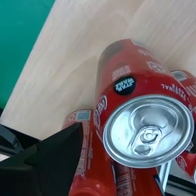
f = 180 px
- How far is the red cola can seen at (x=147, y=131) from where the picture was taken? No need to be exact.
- Roughly 9cm.
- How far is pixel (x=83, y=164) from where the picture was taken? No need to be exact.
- Roughly 14cm.
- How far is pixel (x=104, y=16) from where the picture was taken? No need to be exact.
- Roughly 17cm.
